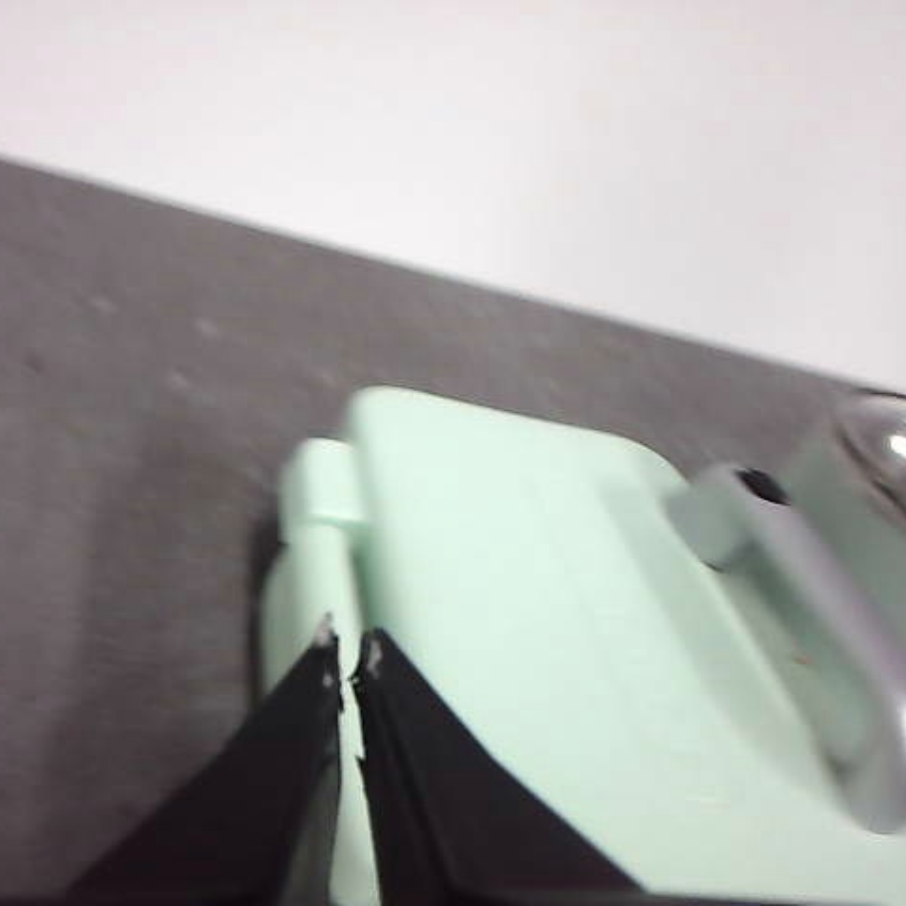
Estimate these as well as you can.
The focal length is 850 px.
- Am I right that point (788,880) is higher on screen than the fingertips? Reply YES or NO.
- NO.
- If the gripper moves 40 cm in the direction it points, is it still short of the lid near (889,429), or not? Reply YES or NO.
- NO.
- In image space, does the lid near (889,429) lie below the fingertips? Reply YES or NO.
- NO.
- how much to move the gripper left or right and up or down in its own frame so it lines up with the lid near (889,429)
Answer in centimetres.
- Right 25.0 cm, then down 5.9 cm.
